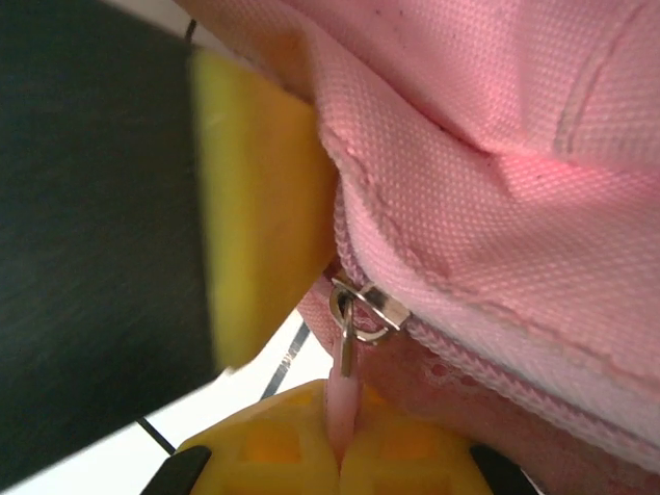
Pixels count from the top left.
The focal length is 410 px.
In this photo, of the point at (185, 281) and the point at (413, 317), the more distant one is the point at (413, 317).
Relative to the camera, the point at (348, 171) sits at a depth of 6.2 centimetres.
Measured from the camera, the metal zipper slider at (369, 310) sits behind the point at (89, 110) by 4.5 centimetres.
The point at (347, 331) appears at a camera distance of 7.9 centimetres.
